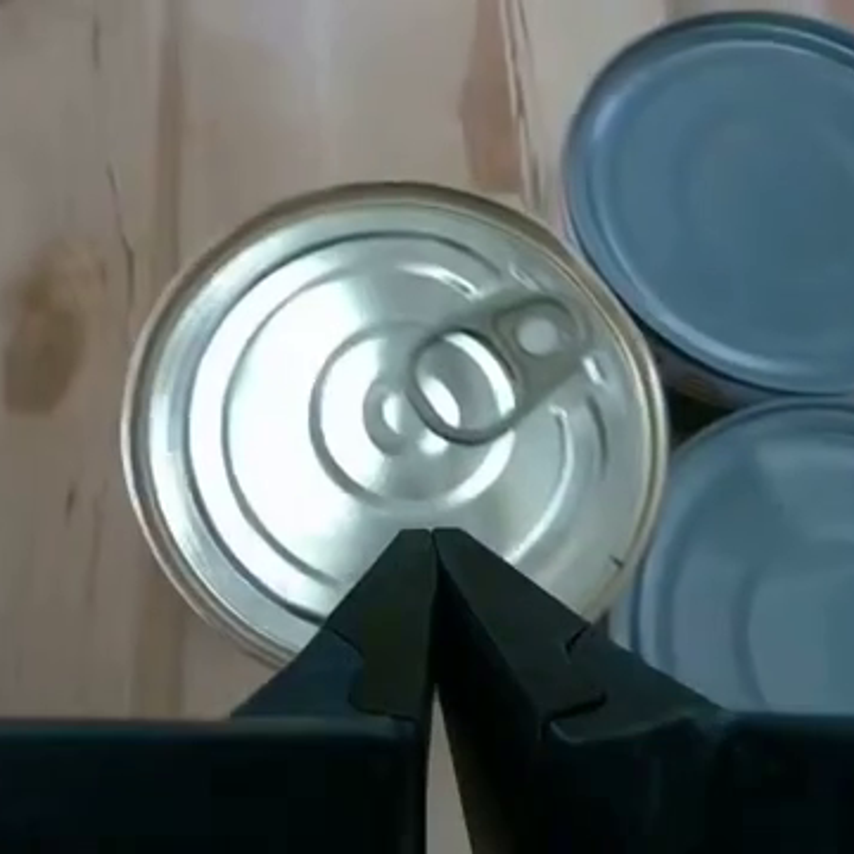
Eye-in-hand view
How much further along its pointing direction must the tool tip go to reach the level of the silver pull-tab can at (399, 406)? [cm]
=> 1.6 centimetres
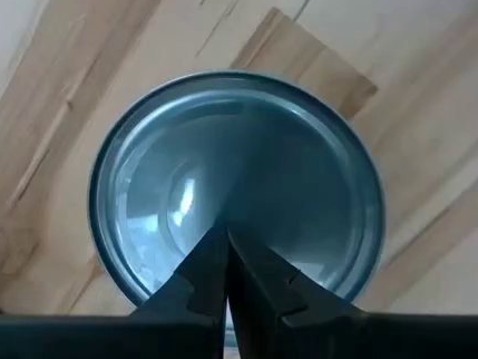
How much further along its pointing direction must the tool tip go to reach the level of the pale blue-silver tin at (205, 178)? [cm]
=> 2.1 centimetres
